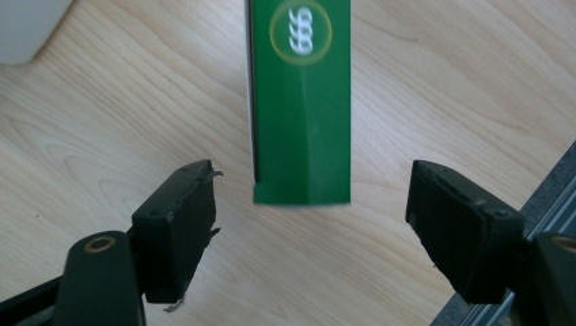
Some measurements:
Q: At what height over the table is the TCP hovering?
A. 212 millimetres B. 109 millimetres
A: B. 109 millimetres
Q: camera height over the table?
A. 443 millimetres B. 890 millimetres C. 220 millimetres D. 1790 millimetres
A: C. 220 millimetres
